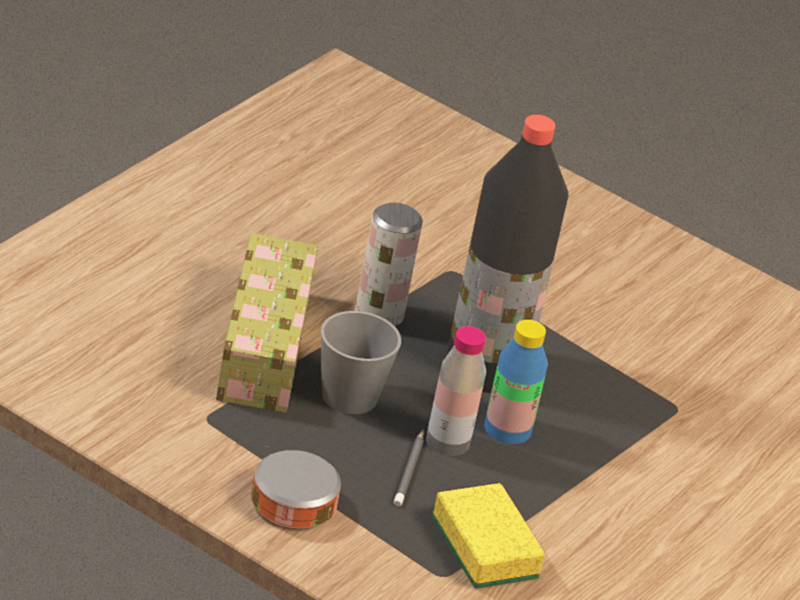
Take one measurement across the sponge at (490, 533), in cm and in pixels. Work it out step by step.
Actual span ≈ 7.7 cm
Edge pixels: (455, 555), (520, 516)
Span in the image = √((520 - 455)² + (555 - 516)²) = 76 px
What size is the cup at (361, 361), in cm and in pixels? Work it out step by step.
Actual span ≈ 10.5 cm
Edge pixels: (361, 311), (361, 413)
Span in the image = 413 - 311 = 102 px
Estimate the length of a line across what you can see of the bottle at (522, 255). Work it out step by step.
Actual span ≈ 8.6 cm
Edge pixels: (470, 244), (552, 262)
Span in the image = √((552 - 470)² + (262 - 244)²) = 84 px
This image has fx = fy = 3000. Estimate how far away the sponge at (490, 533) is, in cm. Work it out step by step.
Distance = focal length × actual span / span in the image = 3000 × 7.7 / 76 = 303.9 cm
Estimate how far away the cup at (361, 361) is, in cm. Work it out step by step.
Distance = focal length × actual span / span in the image = 3000 × 10.5 / 102 = 308.8 cm
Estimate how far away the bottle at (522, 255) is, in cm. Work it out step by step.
Distance = focal length × actual span / span in the image = 3000 × 8.6 / 84 = 307.1 cm
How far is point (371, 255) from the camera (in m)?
3.15
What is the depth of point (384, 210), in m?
3.14
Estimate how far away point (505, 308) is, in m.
3.07
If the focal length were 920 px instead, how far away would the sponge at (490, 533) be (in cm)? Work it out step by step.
Distance = focal length × actual span / span in the image = 920 × 7.7 / 76 = 93.2 cm
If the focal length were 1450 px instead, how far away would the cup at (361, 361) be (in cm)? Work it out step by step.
Distance = focal length × actual span / span in the image = 1450 × 10.5 / 102 = 149.3 cm
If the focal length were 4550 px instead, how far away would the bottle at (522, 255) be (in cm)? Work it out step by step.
Distance = focal length × actual span / span in the image = 4550 × 8.6 / 84 = 465.8 cm
